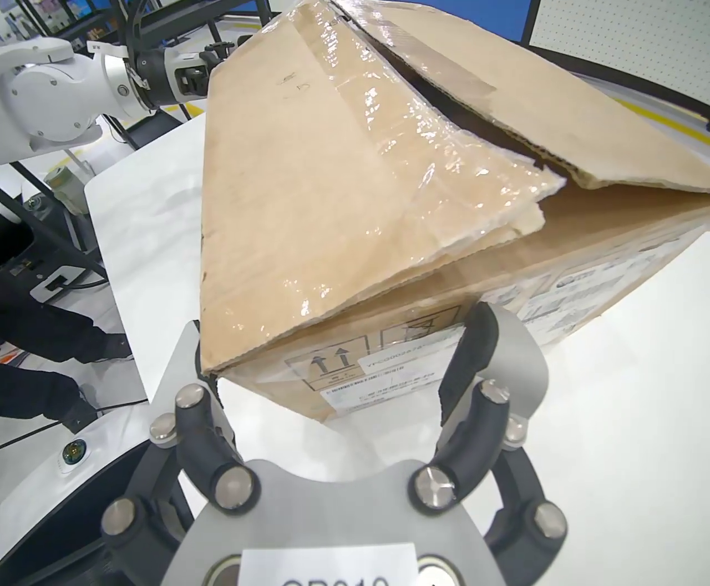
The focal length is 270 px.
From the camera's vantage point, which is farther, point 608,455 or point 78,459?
point 78,459

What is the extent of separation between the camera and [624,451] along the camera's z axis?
0.186 m

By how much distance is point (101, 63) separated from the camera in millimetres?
239

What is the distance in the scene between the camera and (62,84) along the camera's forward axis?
23.6 cm

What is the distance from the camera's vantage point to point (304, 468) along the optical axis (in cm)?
22.1

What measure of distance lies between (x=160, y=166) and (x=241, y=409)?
48.4 centimetres

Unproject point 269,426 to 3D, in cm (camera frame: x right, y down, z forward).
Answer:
(-6.5, 11.7, 24.2)

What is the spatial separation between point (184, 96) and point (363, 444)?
39.9 centimetres

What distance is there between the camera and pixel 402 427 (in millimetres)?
224

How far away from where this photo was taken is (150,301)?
0.331 m

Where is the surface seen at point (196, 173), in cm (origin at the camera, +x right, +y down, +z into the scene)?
(-25.4, -21.1, 45.9)

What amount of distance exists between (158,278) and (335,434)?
296 mm

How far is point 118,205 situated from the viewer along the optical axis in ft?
1.451

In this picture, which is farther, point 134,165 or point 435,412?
point 134,165

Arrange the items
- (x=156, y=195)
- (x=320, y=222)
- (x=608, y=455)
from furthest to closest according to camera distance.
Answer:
(x=156, y=195)
(x=608, y=455)
(x=320, y=222)

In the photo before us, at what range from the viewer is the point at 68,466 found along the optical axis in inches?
18.06

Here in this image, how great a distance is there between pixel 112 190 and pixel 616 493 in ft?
2.491
